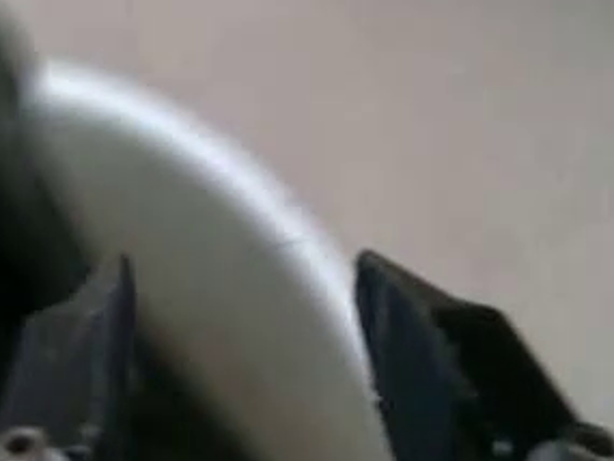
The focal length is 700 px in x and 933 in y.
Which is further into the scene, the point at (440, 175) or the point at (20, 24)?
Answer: the point at (20, 24)
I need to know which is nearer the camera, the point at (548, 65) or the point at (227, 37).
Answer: the point at (548, 65)
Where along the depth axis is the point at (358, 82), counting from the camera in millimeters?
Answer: 440 mm
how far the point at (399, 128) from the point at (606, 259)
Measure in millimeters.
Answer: 124 mm
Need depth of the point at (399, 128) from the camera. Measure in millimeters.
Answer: 441 mm
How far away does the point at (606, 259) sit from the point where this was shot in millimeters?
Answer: 419 mm
